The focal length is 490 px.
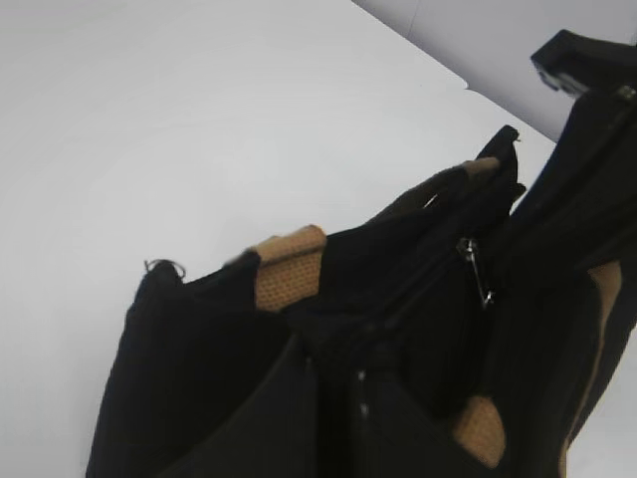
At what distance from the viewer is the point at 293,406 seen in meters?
0.08

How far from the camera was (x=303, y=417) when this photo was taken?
0.250ft

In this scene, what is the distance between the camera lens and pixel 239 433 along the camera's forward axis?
0.07 metres

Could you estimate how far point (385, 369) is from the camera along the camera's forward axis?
9.2 centimetres

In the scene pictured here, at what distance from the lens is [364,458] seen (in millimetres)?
65

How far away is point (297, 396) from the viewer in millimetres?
82

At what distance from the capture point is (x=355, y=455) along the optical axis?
6.6 centimetres

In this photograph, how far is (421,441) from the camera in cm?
7.0

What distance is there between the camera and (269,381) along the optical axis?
0.285ft
